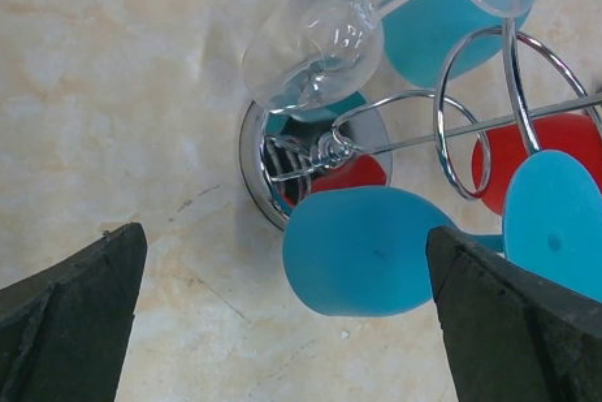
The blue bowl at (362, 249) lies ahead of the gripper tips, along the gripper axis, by 5.9 cm.
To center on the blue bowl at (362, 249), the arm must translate right.
